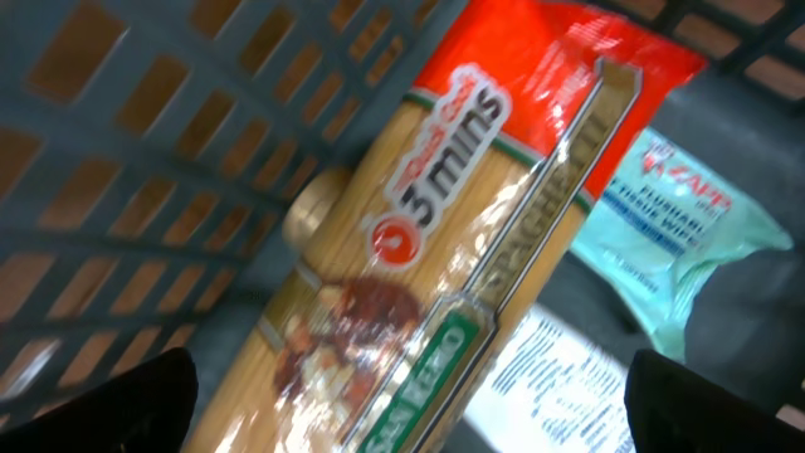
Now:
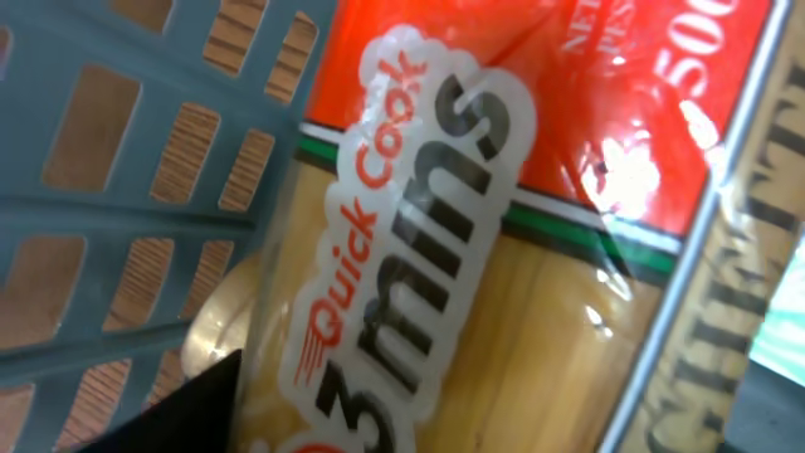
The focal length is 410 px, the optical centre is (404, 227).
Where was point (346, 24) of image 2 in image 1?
[444, 54]
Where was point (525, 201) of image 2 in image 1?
[504, 145]
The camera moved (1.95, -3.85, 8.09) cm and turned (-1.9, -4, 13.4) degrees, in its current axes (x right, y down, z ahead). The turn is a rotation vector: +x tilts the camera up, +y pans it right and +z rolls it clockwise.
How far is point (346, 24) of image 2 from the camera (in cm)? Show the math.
Same point in image 1: (444, 54)
Lens distortion: small
With the camera's turn undone = (444, 54) rotated by (1.9, 4, -13.4) degrees = (430, 29)
Parallax in x = 430 - 346 = 84 px
Pixels from centre = 430 - 404 = 26 px
Depth = (focal length * move right - pixels from centre * move ahead) / parallax = (410 * 1.95 - 26 * 8.09) / 84 = (799.5 - 210.34) / 84 = 589.16 / 84 = 7.0 cm
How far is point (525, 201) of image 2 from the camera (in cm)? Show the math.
Same point in image 1: (504, 145)
Lens distortion: small
With the camera's turn undone = (504, 145) rotated by (1.9, 4, -13.4) degrees = (511, 104)
Parallax in y = 104 - 201 = -97 px
Pixels from centre = 104 - 227 = -123 px
Depth = (focal length * move down - pixels from centre * move ahead) / parallax = (410 * (-3.85) - (-123) * 8.09) / (-97) = (-1578.5 - (-995.07)) / (-97) = -583.43 / (-97) = 6.0 cm
